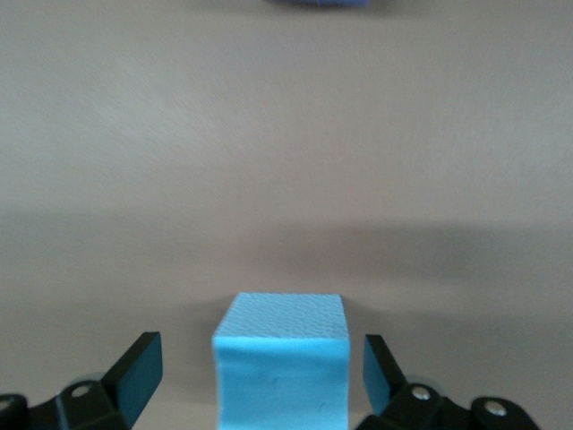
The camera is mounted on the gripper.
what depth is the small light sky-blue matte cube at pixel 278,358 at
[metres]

0.147

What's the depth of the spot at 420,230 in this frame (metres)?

0.198

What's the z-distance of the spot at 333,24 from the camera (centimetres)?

18.7

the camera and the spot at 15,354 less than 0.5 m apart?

yep

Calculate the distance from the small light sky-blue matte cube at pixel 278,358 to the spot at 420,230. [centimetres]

10.8

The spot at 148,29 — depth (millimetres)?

191

